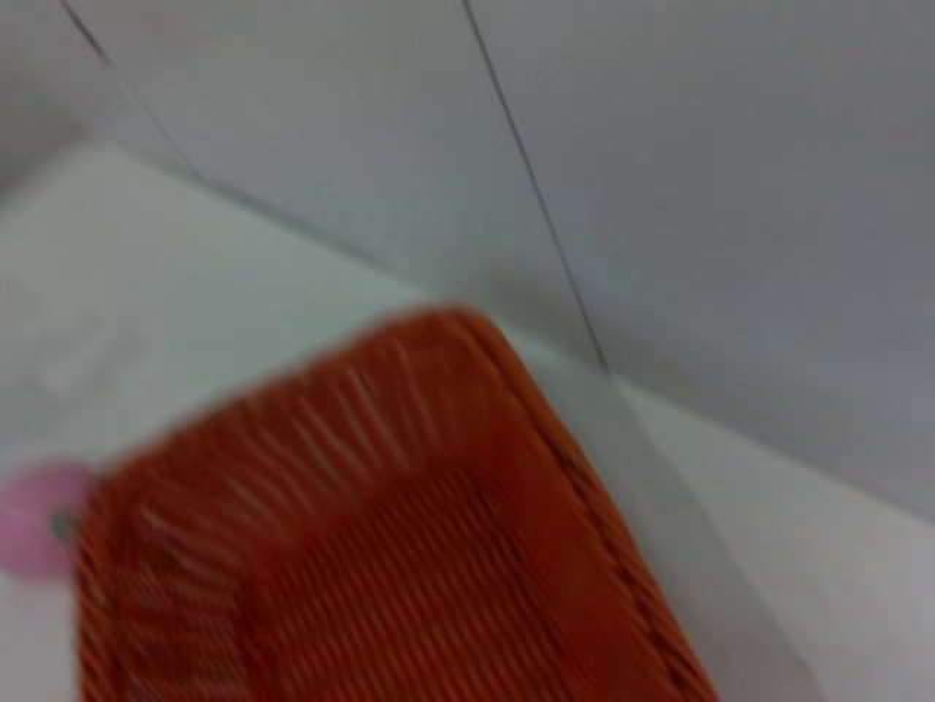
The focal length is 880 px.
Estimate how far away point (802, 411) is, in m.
0.353
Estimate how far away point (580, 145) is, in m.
0.306
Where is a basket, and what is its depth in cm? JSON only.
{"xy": [380, 543], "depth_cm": 42.9}
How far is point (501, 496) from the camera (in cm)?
41.8
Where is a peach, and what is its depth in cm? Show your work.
Location: (38, 521)
Edges: (23, 578), (54, 462)
Span in pixels = sqrt((54 - 23)^2 + (578 - 462)^2) = 120 px
Real span: about 6.3 cm
Depth = focal length * real span / span in pixels = 880 * 6.3 / 120 = 46.2 cm
